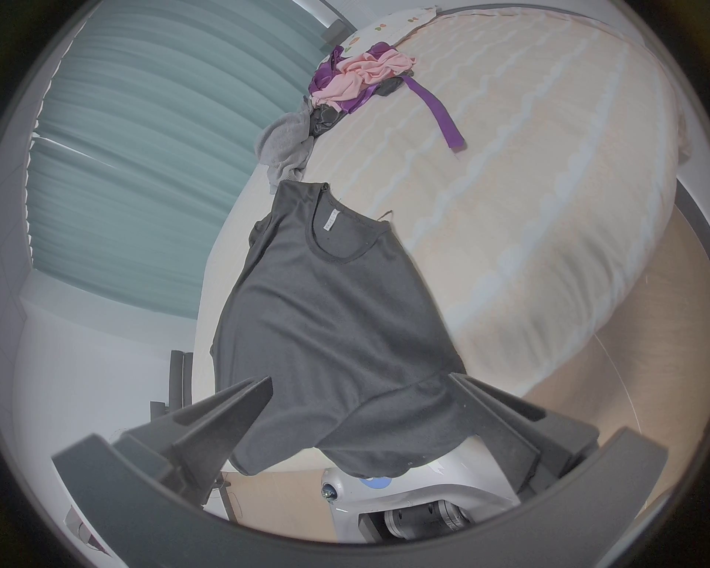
is the spot at [270, 303] closer than 10 centimetres to the camera
Options: No | Yes
=> No
Can you estimate how far the spot at [202, 363] is from the spot at [295, 127]?
Options: 92.4 centimetres | 46.4 centimetres
=> 92.4 centimetres
If you stretched a string from the spot at [379, 236] straight to the spot at [338, 293], how long would it be?
Options: 12.1 centimetres | 7.4 centimetres | 19.8 centimetres
=> 7.4 centimetres
What's the depth of the spot at [202, 363] in this frame?
Options: 40.7 centimetres | 64.6 centimetres
=> 64.6 centimetres
ok so the spot at [295, 127] and the spot at [219, 276], which one is further away from the camera in this shot
Options: the spot at [295, 127] | the spot at [219, 276]
=> the spot at [219, 276]
